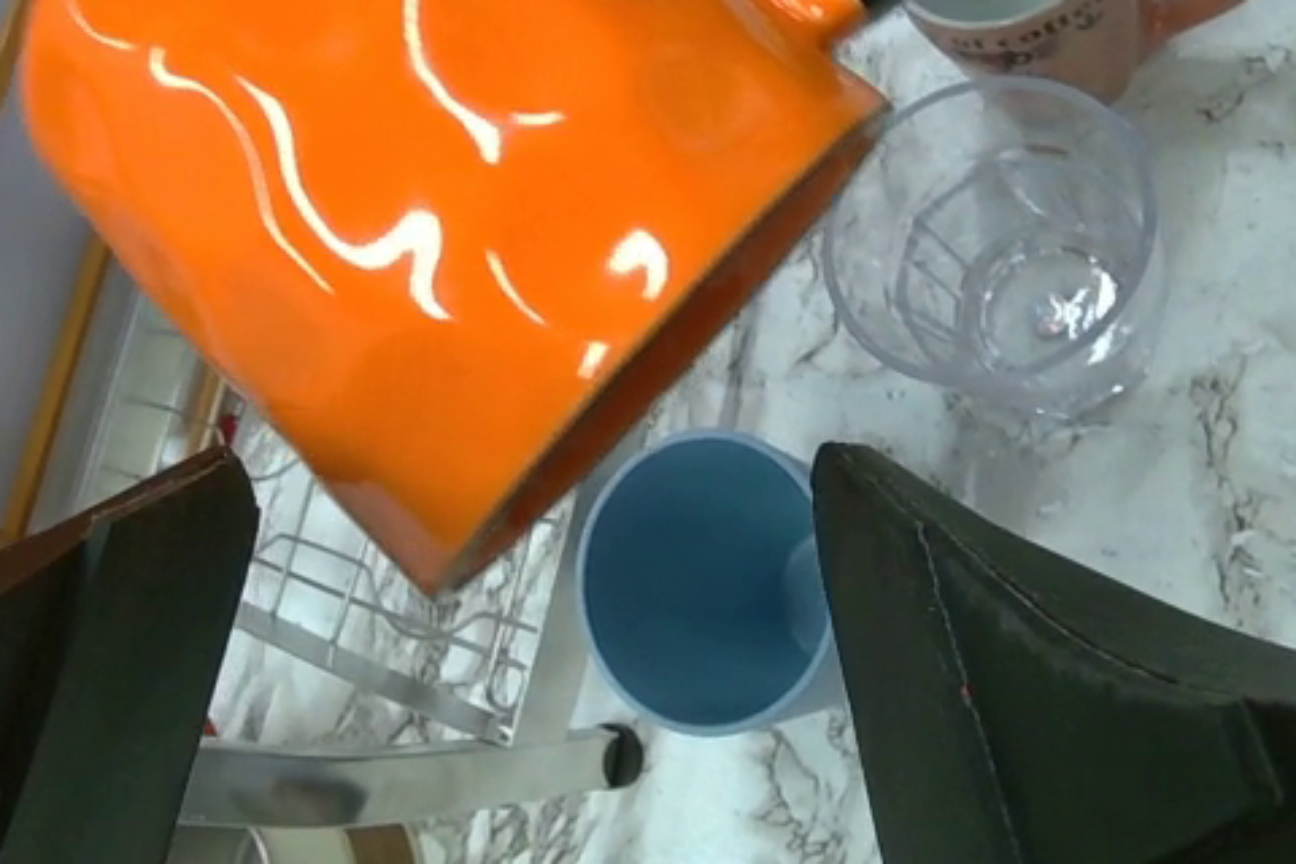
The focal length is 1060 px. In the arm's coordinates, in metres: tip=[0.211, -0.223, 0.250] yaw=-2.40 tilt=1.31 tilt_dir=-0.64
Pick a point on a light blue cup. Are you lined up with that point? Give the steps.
Light blue cup: pixel (700, 592)
Where the gripper would land if lowered vertically: (531, 469)
Error right in the image ≈ -0.077 m, after correcting for the viewing angle (in raw pixels, the point is right of the landing spot)
Error up in the image ≈ 0.008 m, after correcting for the viewing angle (in raw pixels, the point is below the landing spot)
Image right, in the arm's axes = (cos(yaw), sin(yaw)) = (cos(-2.40), sin(-2.40)) = (-0.737, -0.675)
Image up, in the arm's axes = (-sin(yaw), cos(yaw)) = (0.675, -0.737)
Move = error right × image right + error up × image up = -0.077 × (-0.737, -0.675) + 0.008 × (0.675, -0.737) = (0.062, 0.046) m
New position = tip + move = (0.211, -0.223) + (0.062, 0.046) = (0.273, -0.177) m
Length of the move = √(0.062² + 0.046²) = 0.077 m
Lined up (within 0.02 m)? 0.077 ≥ 0.02, so no
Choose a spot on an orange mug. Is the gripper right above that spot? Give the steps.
Orange mug: pixel (438, 141)
Where the gripper would land if lowered vertically: (531, 469)
Error right in the image ≈ 0.028 m, after correcting for the viewing angle (in raw pixels, the point is left of the landing spot)
Error up in the image ≈ 0.018 m
Image right, in the arm's axes = (cos(yaw), sin(yaw)) = (cos(-2.40), sin(-2.40)) = (-0.737, -0.675)
Image up, in the arm's axes = (-sin(yaw), cos(yaw)) = (0.675, -0.737)
Move = error right × image right + error up × image up = 0.028 × (-0.737, -0.675) + 0.018 × (0.675, -0.737) = (-0.008, -0.032) m
New position = tip + move = (0.211, -0.223) + (-0.008, -0.032) = (0.203, -0.255) m
Length of the move = √((-0.008)² + (-0.032)²) = 0.033 m
Lined up (within 0.02 m)? 0.033 ≥ 0.02, so no
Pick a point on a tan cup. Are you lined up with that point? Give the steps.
Tan cup: pixel (1043, 25)
Where the gripper would land if lowered vertically: (531, 469)
Error right in the image ≈ 0.056 m
Error up in the image ≈ 0.141 m
Image right, in the arm's axes = (cos(yaw), sin(yaw)) = (cos(-2.40), sin(-2.40)) = (-0.737, -0.675)
Image up, in the arm's axes = (-sin(yaw), cos(yaw)) = (0.675, -0.737)
Move = error right × image right + error up × image up = 0.056 × (-0.737, -0.675) + 0.141 × (0.675, -0.737) = (0.054, -0.142) m
New position = tip + move = (0.211, -0.223) + (0.054, -0.142) = (0.265, -0.365) m
Length of the move = √(0.054² + (-0.142)²) = 0.152 m
Lined up (within 0.02 m)? 0.152 ≥ 0.02, so no
